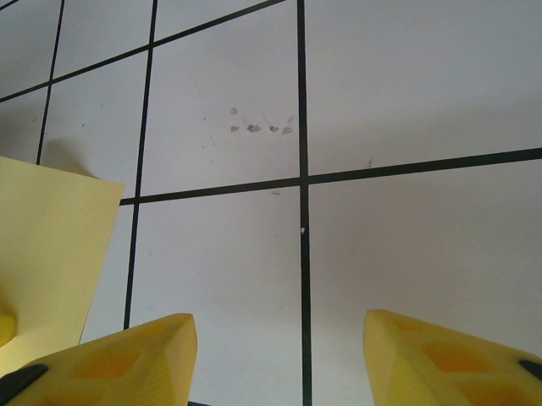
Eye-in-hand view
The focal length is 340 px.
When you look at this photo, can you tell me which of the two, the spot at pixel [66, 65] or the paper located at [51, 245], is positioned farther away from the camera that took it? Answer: the spot at pixel [66, 65]
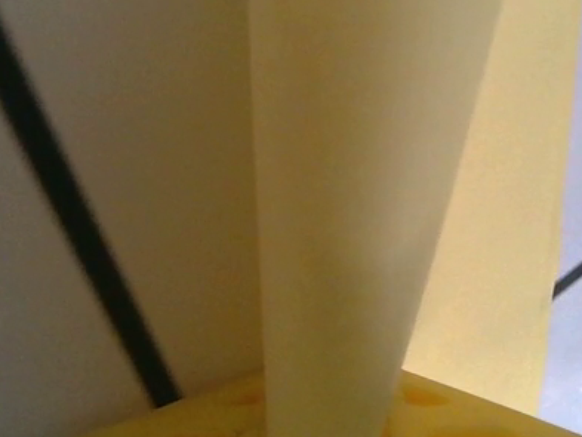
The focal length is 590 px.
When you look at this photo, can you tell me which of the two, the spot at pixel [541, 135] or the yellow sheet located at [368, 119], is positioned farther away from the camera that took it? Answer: the spot at pixel [541, 135]
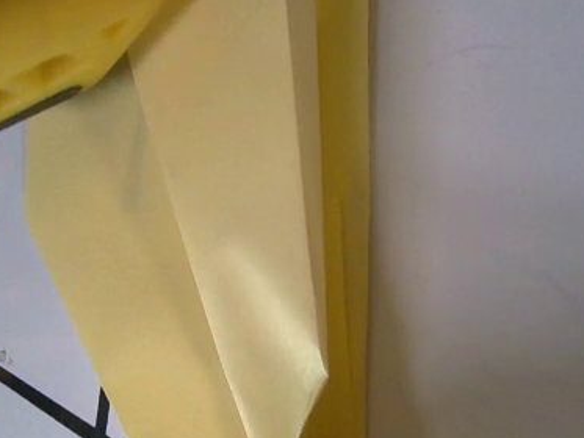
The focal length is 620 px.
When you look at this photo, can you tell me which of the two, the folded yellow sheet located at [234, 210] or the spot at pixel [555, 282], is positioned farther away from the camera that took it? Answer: the folded yellow sheet located at [234, 210]
